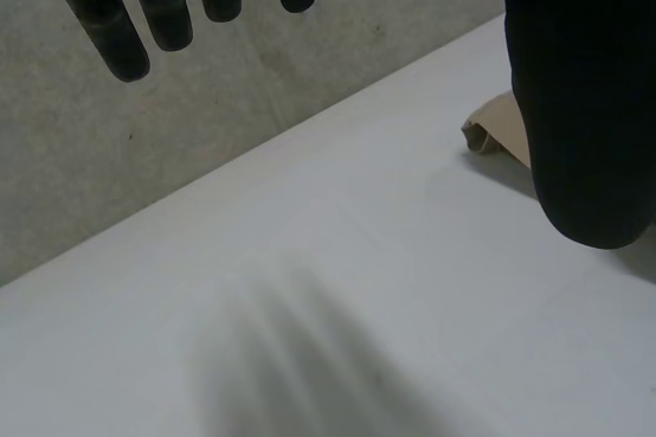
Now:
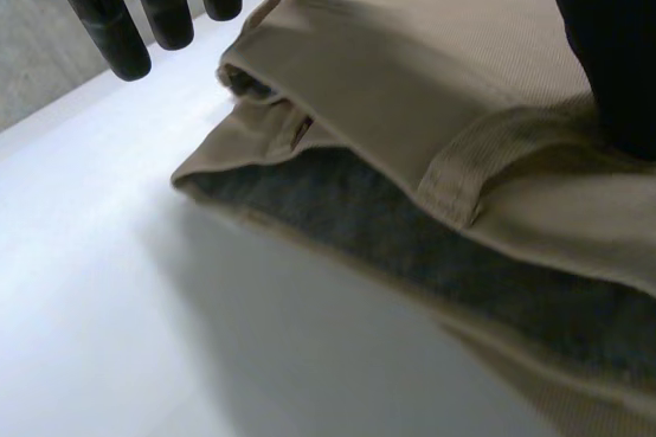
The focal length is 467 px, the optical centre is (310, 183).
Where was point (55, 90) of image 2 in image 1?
[266, 133]
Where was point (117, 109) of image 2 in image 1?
[324, 153]
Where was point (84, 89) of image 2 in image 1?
[289, 134]
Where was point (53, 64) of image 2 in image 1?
[269, 114]
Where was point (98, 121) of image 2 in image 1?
[310, 161]
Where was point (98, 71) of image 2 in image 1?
[298, 121]
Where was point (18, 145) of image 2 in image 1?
[246, 173]
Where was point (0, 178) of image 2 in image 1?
[239, 197]
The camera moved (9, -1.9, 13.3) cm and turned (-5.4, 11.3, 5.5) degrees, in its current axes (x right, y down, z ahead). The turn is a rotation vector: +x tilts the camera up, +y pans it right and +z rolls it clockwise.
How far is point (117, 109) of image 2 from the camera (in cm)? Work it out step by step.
Match in image 1: (324, 153)
Lens distortion: small
With the camera's turn undone = (324, 153) rotated by (5.4, -11.3, -5.5) degrees = (226, 111)
Parallax in x = 226 - 117 = 109 px
Pixels from centre = 226 - 310 = -84 px
Depth = (focal length * move right - pixels from centre * move ahead) / parallax = (467 * 9 - (-84) * 13.3) / 109 = (4203 - (-1117.2)) / 109 = 5320.2 / 109 = 48.8 cm
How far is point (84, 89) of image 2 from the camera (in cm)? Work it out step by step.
Match in image 1: (289, 134)
Lens distortion: small
With the camera's turn undone = (289, 134) rotated by (5.4, -11.3, -5.5) degrees = (187, 94)
Parallax in x = 187 - 84 = 103 px
Pixels from centre = 187 - 310 = -123 px
Depth = (focal length * move right - pixels from centre * move ahead) / parallax = (467 * 9 - (-123) * 13.3) / 103 = (4203 - (-1635.9)) / 103 = 5838.9 / 103 = 56.7 cm
